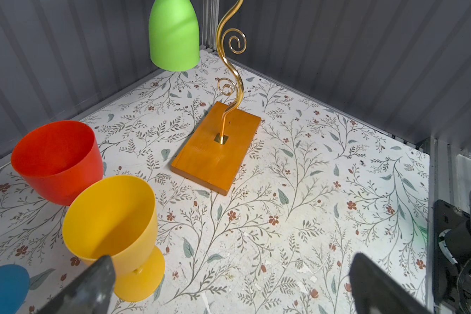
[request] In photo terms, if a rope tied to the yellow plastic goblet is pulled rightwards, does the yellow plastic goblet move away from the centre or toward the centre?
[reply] Toward the centre
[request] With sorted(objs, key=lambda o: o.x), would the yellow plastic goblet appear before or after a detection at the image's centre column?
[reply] Before
